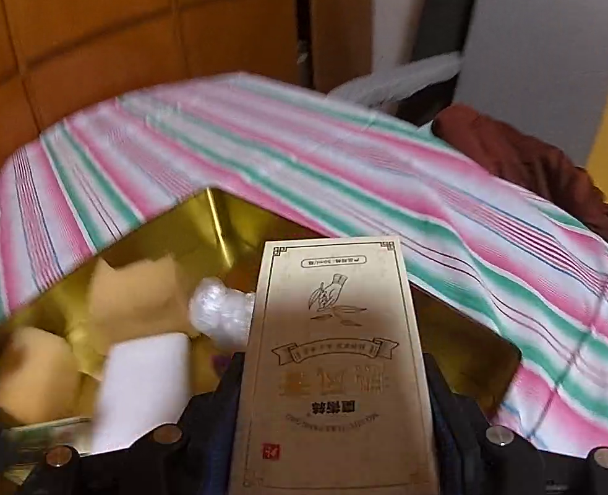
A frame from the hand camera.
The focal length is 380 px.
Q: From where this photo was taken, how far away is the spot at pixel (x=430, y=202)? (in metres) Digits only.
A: 0.346
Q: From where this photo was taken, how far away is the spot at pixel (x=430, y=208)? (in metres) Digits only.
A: 0.339
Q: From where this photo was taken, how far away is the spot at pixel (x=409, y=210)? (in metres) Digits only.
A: 0.342
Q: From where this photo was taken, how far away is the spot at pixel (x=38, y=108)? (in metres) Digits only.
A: 0.636
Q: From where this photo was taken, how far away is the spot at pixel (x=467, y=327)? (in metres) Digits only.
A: 0.192
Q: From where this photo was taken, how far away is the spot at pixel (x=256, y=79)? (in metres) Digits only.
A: 0.685
